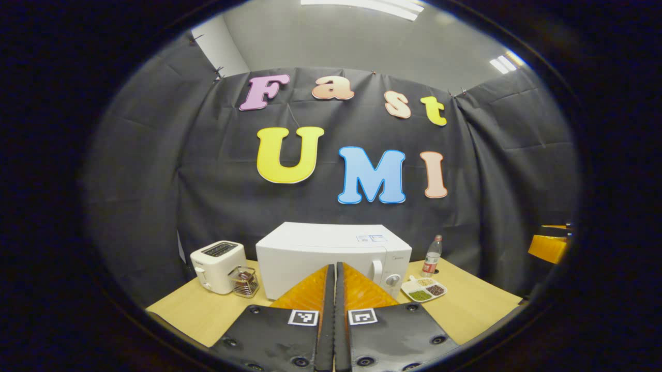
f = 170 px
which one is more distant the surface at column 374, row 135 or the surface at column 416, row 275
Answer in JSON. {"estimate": "surface at column 374, row 135"}
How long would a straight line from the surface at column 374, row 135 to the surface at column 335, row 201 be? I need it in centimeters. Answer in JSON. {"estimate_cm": 45.0}
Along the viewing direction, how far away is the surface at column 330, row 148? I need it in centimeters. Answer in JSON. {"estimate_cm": 81.1}
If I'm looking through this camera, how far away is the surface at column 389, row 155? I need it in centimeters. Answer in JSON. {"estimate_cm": 82.5}
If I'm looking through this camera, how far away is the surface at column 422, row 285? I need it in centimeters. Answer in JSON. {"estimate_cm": 48.6}
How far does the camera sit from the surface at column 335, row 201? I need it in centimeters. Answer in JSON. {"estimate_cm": 80.2}
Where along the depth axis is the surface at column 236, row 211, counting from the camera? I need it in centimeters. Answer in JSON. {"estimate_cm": 71.1}
